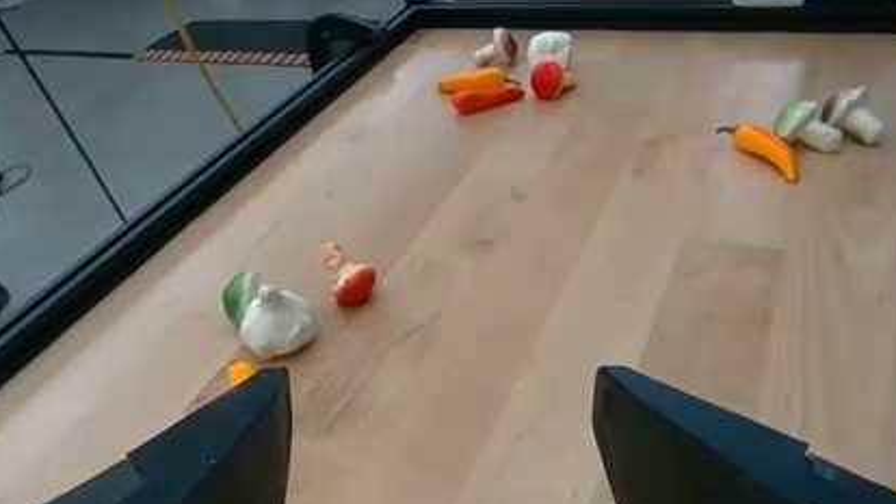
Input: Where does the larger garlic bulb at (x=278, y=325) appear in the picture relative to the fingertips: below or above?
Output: above
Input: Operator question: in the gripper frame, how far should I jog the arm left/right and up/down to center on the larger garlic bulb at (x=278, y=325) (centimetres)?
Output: left by 5.9, then down by 7.7
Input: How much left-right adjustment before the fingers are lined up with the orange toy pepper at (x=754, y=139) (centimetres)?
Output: right by 20.9
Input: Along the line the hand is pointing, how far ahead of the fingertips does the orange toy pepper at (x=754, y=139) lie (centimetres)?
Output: 31.9
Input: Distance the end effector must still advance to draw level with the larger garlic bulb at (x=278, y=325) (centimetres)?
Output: 21.7
